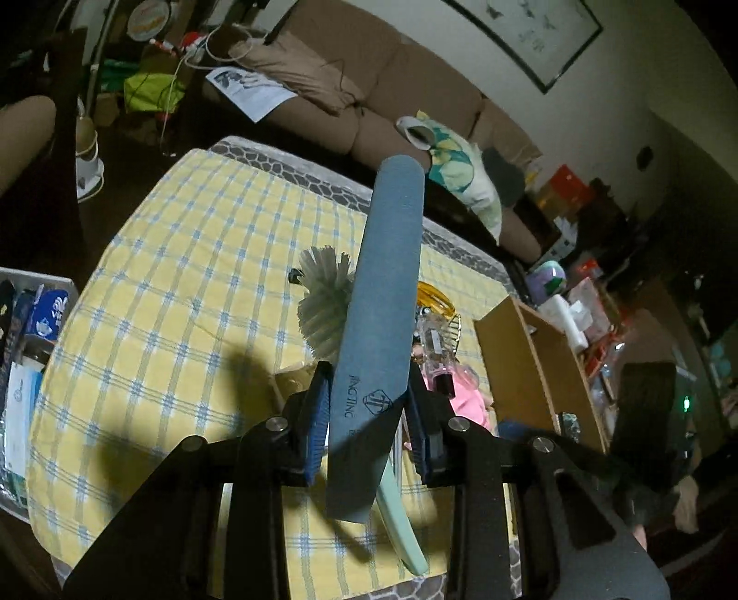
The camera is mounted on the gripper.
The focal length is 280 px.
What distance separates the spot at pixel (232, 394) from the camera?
20.2 centimeters
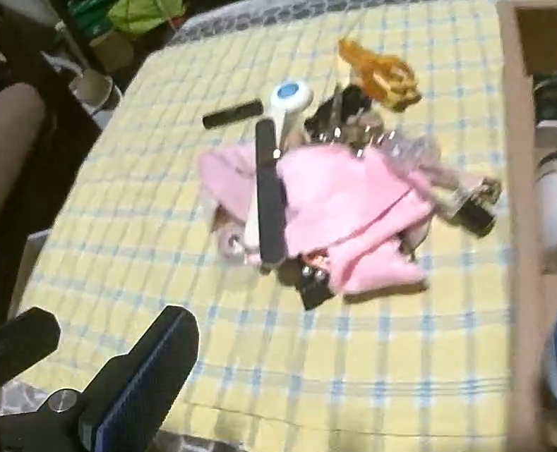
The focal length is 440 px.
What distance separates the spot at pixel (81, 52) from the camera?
127.7 centimeters
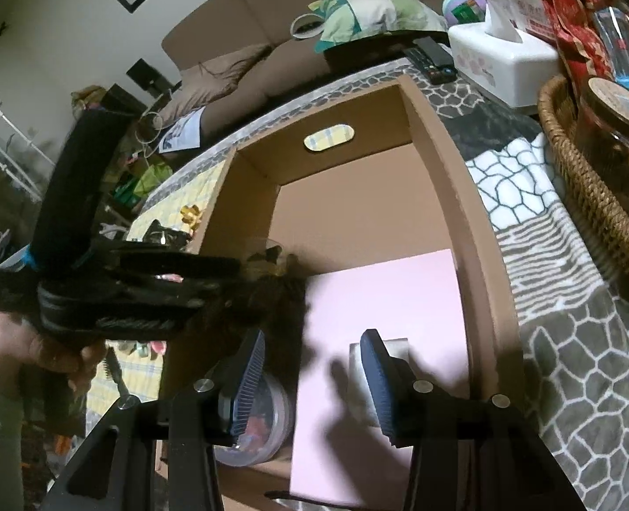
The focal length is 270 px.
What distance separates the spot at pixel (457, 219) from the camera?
15.9 centimeters
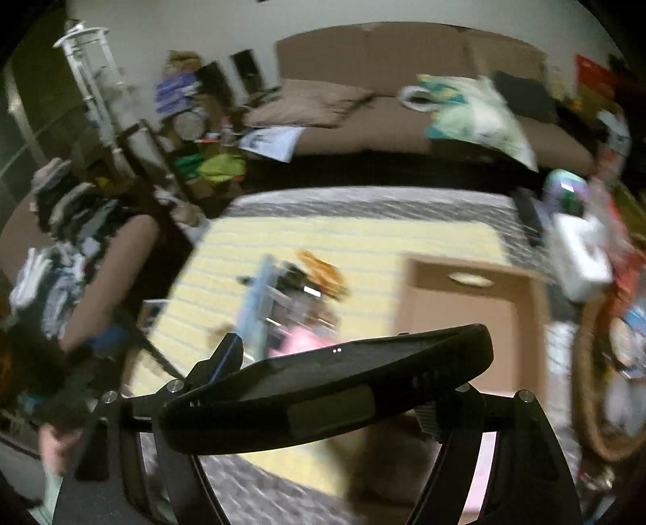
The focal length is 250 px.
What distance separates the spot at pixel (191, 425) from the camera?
5.0 centimeters
